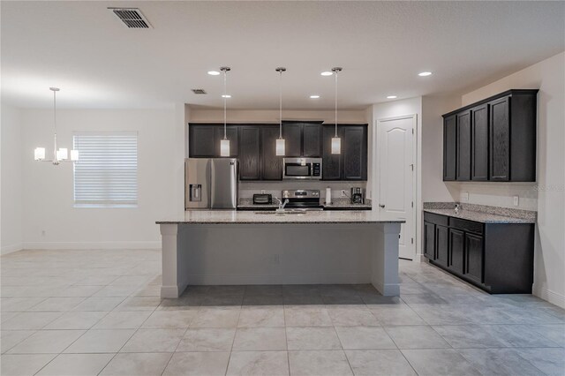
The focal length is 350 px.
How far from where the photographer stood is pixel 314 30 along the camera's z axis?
3152 mm

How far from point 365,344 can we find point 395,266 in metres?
1.41

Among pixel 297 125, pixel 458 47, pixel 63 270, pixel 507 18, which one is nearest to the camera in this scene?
pixel 507 18

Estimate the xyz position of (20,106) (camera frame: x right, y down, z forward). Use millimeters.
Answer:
(-4943, -1542, 6523)

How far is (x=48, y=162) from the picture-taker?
685cm

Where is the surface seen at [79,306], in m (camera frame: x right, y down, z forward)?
(-2.22, 1.29, 3.76)

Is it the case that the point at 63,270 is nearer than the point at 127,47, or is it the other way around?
the point at 127,47

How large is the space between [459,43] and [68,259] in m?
6.64

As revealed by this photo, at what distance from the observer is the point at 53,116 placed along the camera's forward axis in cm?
682

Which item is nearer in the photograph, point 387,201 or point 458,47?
point 458,47

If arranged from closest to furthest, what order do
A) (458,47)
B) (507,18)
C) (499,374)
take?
(499,374), (507,18), (458,47)

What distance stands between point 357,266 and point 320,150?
2720mm

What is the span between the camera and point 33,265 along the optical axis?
5582 mm

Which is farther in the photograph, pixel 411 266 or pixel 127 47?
pixel 411 266

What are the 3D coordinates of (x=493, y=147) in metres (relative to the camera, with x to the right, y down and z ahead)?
(2.68, -0.51, 4.39)

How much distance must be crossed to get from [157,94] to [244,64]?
7.11 ft

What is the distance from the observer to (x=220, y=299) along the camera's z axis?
3.94m

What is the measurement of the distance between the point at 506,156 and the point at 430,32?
197cm

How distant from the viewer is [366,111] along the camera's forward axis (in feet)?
22.2

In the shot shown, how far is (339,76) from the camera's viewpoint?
456cm

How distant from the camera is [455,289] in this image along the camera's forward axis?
4.30m

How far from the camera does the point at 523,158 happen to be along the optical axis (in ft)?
13.4

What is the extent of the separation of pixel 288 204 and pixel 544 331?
14.2 ft
